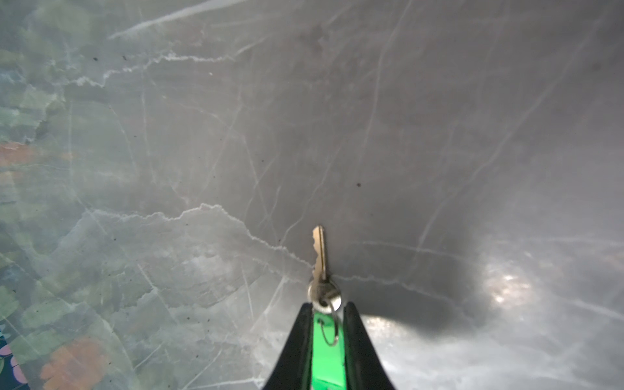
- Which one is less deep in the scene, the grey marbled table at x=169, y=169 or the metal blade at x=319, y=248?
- the metal blade
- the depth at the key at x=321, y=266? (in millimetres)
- 100 millimetres
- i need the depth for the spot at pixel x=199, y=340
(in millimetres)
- 150 millimetres
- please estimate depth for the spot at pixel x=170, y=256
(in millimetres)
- 144 millimetres
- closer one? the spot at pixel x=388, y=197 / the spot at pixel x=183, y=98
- the spot at pixel x=388, y=197
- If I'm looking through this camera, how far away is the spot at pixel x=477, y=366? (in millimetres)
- 84 millimetres
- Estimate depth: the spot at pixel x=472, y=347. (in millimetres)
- 83 millimetres
